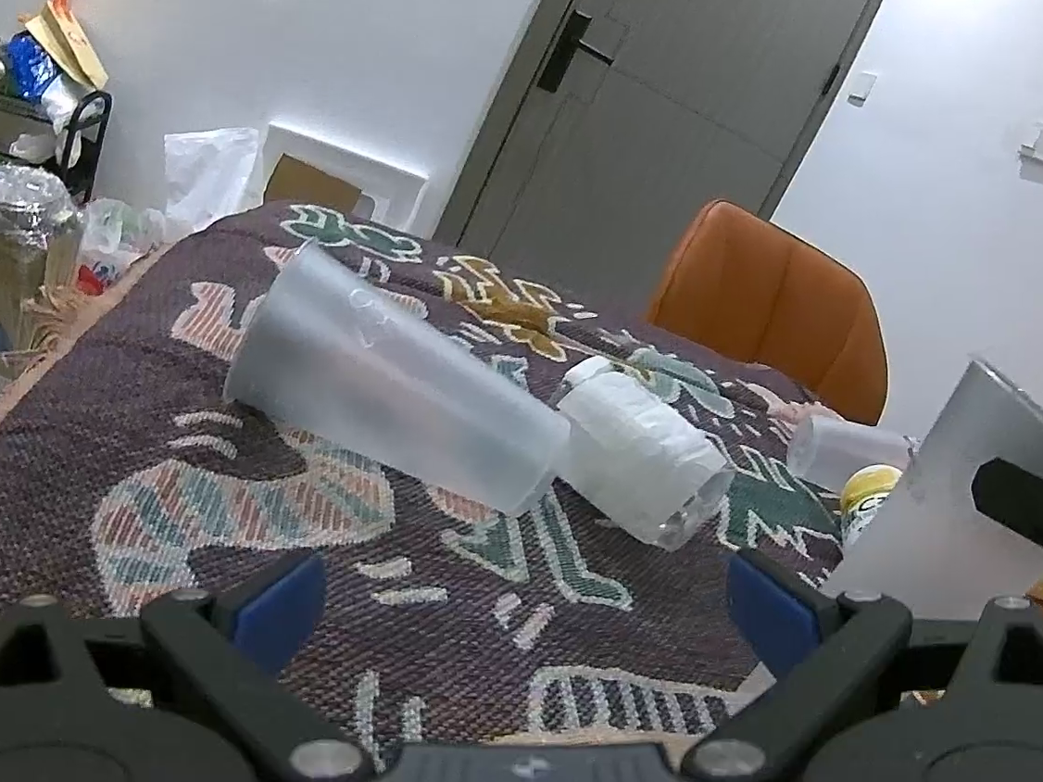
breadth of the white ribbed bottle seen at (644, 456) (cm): 6.8
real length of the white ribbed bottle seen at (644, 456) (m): 0.102
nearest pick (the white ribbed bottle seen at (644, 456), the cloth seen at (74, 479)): cloth
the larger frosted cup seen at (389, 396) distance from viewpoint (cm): 30.6
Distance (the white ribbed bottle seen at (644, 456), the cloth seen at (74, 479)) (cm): 26.6
